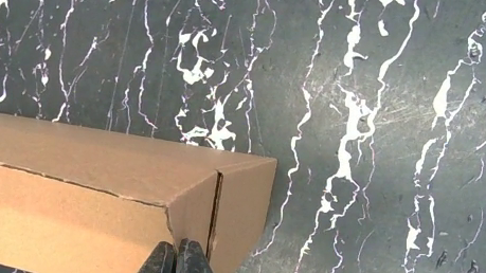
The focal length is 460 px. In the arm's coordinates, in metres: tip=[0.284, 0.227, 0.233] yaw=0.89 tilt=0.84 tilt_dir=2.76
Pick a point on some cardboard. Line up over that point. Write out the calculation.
Cardboard: at (51, 198)
Going straight down, the gripper lands at: (264, 202)
Offset right in the image ≈ -0.067 m
Offset up in the image ≈ 0.014 m
Image right, in the arm's axes = (cos(yaw), sin(yaw)) = (cos(0.89), sin(0.89)) = (0.629, 0.777)
Image up, in the arm's axes = (-sin(yaw), cos(yaw)) = (-0.777, 0.629)
Move = offset right * image right + offset up * image up = -0.067 * (0.629, 0.777) + 0.014 * (-0.777, 0.629) = (-0.053, -0.043) m
New position = tip + move = (0.284, 0.227) + (-0.053, -0.043) = (0.231, 0.184) m
Distance to move = sqrt((-0.053)^2 + (-0.043)^2) = 0.068 m
Already lined up (within 0.02 m)? 0.068 >= 0.02, so no
